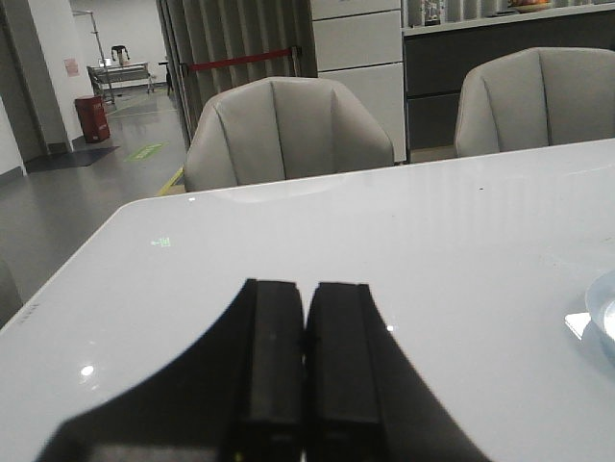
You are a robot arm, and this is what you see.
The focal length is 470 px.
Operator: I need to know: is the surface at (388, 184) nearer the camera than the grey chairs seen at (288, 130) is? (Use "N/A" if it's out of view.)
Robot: yep
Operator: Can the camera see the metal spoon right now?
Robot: nope
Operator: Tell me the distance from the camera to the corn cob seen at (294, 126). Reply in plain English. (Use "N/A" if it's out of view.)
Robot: N/A
